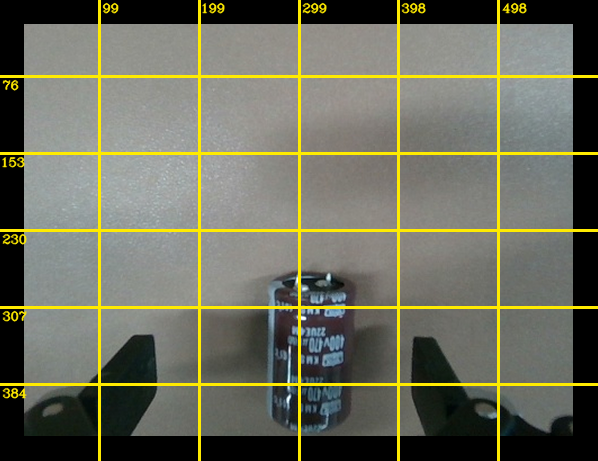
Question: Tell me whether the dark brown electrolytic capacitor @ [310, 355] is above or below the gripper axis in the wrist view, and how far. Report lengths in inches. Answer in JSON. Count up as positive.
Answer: {"up_in": 0.5}

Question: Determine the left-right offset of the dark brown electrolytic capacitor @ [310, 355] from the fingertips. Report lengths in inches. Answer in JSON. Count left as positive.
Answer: {"left_in": -0.4}

